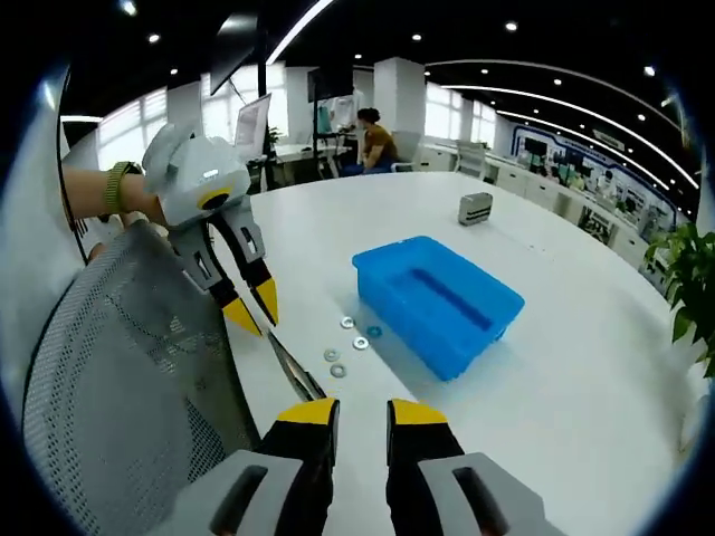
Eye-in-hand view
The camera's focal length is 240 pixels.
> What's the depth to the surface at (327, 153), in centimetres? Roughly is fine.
191 cm
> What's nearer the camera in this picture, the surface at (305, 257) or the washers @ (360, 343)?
The washers @ (360, 343)
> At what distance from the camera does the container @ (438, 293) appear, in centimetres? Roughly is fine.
29 cm
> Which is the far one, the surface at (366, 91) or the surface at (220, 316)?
The surface at (366, 91)
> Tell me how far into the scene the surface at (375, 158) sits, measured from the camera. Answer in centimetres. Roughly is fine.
190 cm
